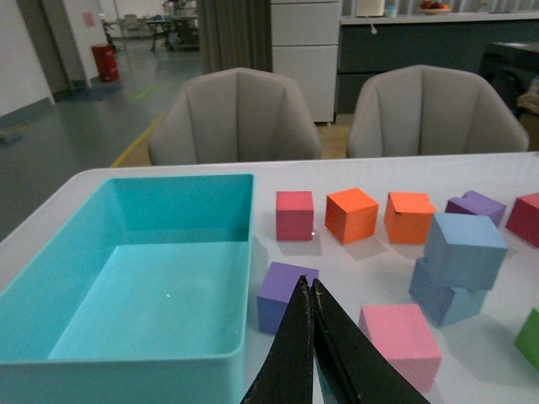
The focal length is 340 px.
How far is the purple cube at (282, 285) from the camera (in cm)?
39.2
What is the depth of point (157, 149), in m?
0.93
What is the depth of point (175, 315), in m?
0.42
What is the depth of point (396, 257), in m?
0.50
